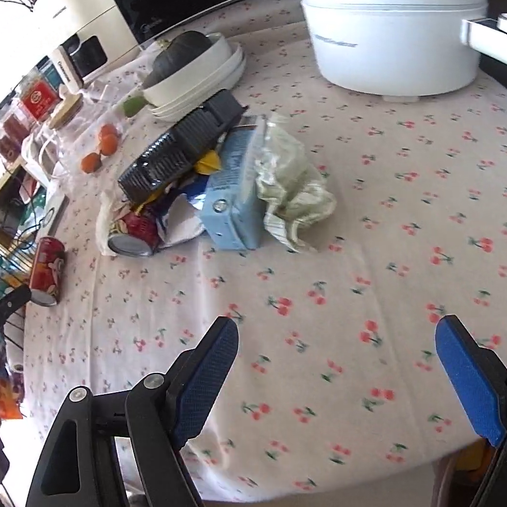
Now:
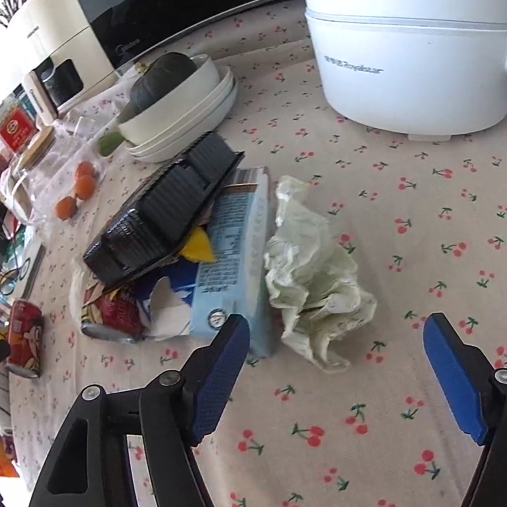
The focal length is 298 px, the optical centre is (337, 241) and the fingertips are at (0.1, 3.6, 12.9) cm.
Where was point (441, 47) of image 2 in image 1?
[405, 26]
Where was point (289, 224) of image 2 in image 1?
[274, 140]
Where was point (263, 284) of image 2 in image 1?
[255, 184]
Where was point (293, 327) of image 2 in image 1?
[272, 212]
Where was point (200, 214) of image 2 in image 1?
[213, 142]
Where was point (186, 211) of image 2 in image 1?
[204, 139]
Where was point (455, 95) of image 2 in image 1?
[418, 63]
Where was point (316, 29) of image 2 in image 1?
[309, 13]
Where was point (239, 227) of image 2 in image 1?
[241, 151]
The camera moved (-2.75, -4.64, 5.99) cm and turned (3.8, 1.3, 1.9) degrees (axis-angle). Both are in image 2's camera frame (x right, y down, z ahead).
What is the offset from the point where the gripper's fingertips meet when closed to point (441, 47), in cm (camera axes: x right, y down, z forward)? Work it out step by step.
Same point in image 1: (405, 26)
Lens distortion: too large to triangulate
Depth ≈ 17.6 cm
Right of the camera ≈ 7.7 cm
Down from the camera ≈ -14.3 cm
Offset = (right, down, depth) − fingertips = (7.7, -14.3, 17.6) − (0.1, 3.6, 12.9) = (7.6, -17.9, 4.7) cm
Between the fingers? no
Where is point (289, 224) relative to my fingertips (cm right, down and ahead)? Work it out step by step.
Same point in image 1: (274, 140)
Lens distortion: too large to triangulate
Depth ≈ 13.6 cm
Right of the camera = (x − centre x) × depth ÷ focal length = (289 − 337) × 13.6 ÷ 298 = -2.2 cm
Down from the camera = (y − centre y) × depth ÷ focal length = (224 − 241) × 13.6 ÷ 298 = -0.8 cm
Offset = (right, down, depth) − fingertips = (-2.2, -0.8, 13.6) − (0.1, 3.6, 12.9) = (-2.3, -4.4, 0.7) cm
Between the fingers? no
